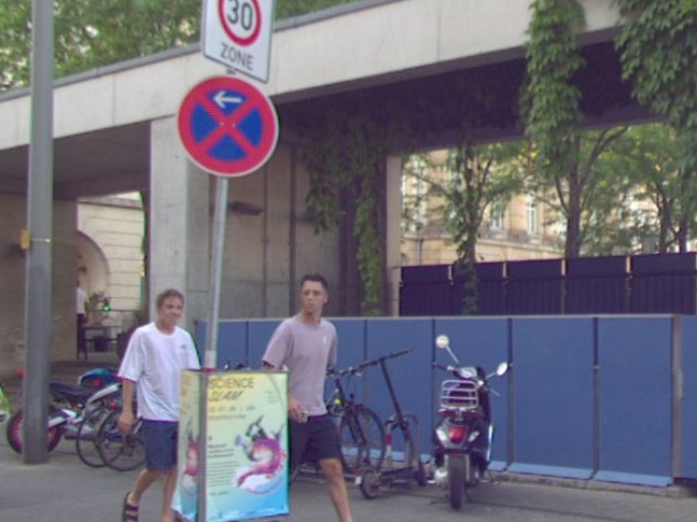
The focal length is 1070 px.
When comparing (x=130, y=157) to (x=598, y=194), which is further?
(x=598, y=194)

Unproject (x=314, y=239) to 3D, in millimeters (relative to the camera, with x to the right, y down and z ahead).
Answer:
(-460, -310, 16361)

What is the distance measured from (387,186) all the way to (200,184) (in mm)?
3502

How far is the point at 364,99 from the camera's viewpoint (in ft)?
45.9

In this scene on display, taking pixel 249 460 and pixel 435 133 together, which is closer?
pixel 249 460

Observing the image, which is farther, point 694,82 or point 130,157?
point 130,157

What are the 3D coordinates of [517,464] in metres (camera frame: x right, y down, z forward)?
(1.65, 1.92, 10.21)

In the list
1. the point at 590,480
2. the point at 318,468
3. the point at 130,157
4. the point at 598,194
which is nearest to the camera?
the point at 318,468

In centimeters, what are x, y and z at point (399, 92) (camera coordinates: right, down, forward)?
(66, -201, 1336)

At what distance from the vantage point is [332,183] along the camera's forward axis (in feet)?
46.1

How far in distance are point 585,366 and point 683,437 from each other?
3.89 feet

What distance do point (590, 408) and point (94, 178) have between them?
1445cm

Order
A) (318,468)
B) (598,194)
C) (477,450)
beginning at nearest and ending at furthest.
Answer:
(318,468)
(477,450)
(598,194)

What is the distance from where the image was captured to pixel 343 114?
44.4 feet

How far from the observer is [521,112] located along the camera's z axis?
12.0 metres

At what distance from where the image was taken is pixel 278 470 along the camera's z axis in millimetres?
6501

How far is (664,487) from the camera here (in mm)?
9021

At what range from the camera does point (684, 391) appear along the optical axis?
8999mm

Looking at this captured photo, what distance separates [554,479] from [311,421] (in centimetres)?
338

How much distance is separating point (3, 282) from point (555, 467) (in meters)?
15.1

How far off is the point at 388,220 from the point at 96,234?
107ft

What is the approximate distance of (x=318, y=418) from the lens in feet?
24.2

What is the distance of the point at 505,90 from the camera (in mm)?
12719
